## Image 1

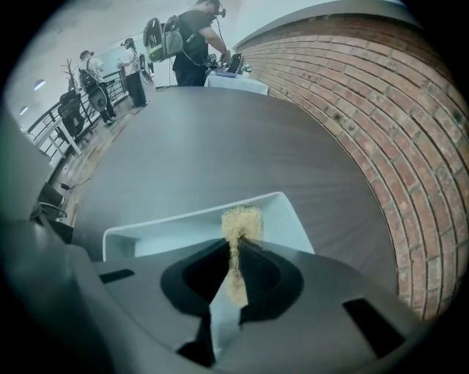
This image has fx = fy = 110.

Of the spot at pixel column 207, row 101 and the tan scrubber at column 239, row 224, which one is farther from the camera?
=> The spot at pixel column 207, row 101
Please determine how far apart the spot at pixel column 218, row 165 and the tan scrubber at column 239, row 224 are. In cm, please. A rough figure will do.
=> ~10 cm
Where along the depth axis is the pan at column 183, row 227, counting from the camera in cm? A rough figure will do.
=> ~11 cm
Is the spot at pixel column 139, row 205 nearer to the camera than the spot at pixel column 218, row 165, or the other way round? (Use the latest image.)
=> The spot at pixel column 139, row 205
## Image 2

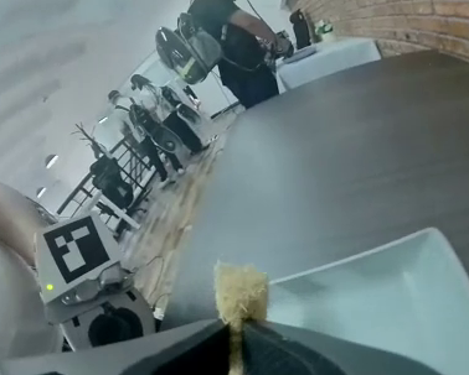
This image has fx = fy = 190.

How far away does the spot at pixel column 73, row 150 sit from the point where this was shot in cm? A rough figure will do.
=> ~265 cm
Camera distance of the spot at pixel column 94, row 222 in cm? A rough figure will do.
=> ~17 cm
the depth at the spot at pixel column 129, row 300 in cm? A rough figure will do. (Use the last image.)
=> ~18 cm
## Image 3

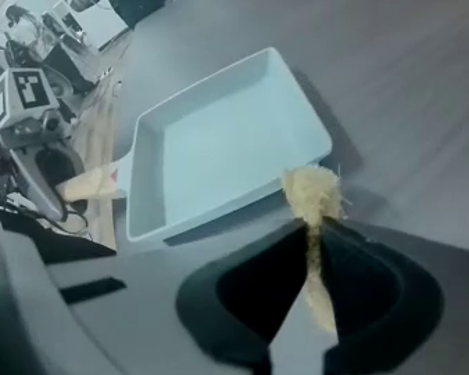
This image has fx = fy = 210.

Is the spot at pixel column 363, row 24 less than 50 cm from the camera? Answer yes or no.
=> Yes
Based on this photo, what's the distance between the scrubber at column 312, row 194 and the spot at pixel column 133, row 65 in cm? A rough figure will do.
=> ~53 cm
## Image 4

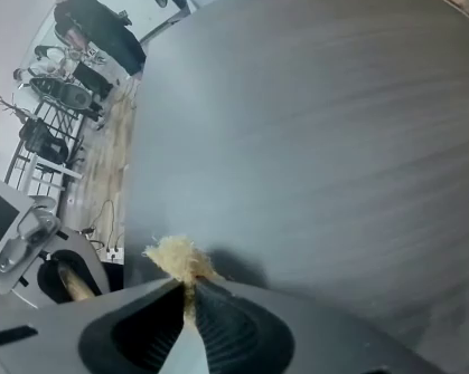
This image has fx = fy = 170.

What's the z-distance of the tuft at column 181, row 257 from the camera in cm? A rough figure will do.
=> ~11 cm
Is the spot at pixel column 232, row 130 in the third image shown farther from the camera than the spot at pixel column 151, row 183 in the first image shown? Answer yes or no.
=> Yes
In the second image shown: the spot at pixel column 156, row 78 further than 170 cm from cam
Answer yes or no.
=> Yes
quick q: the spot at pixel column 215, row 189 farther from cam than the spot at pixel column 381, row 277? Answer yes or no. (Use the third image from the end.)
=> Yes
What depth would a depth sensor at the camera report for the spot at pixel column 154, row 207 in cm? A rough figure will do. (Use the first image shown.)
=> ~13 cm
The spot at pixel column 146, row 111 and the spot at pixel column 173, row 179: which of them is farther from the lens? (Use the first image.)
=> The spot at pixel column 146, row 111
